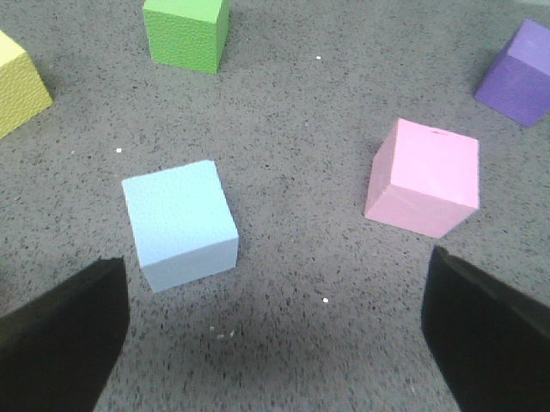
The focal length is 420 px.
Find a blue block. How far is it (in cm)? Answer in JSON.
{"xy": [186, 236], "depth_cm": 25.3}
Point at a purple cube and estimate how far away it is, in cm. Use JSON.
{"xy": [514, 87], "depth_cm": 38.7}
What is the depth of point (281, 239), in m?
0.324
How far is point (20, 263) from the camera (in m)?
0.292
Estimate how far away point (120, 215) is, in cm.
31.8
